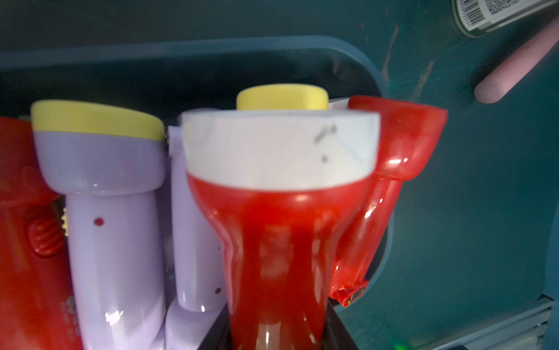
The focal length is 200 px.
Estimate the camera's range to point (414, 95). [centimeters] About 20 cm from the camera.
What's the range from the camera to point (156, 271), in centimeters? Estimated at 10 cm.
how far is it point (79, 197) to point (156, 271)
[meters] They're about 0.05 m apart.
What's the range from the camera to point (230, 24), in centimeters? I'd say 15 cm.
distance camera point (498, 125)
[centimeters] Somewhere near 24 cm.
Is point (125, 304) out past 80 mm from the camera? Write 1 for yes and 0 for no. 1
